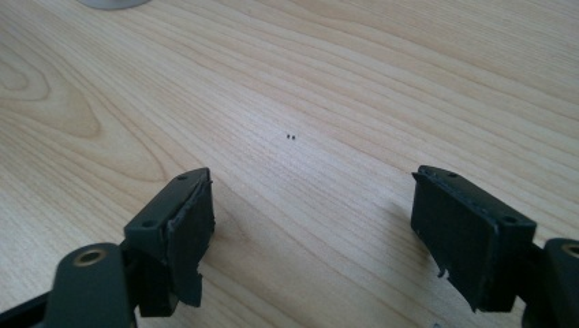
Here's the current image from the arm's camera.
In the real scene, the spot at (x=257, y=133) and the spot at (x=470, y=235) are separated by 83 mm, point to point.
In the real scene, the spot at (x=537, y=208) and the spot at (x=23, y=172) are separated by 193 mm, point to point.
In camera coordinates, the spot at (x=537, y=208) has a depth of 107 mm.
A straight line from the spot at (x=322, y=111) to the spot at (x=466, y=34) would be 94 mm long.
The spot at (x=322, y=111) is at a depth of 129 mm.
In this image, the depth of the spot at (x=331, y=19) is roughly 162 mm.
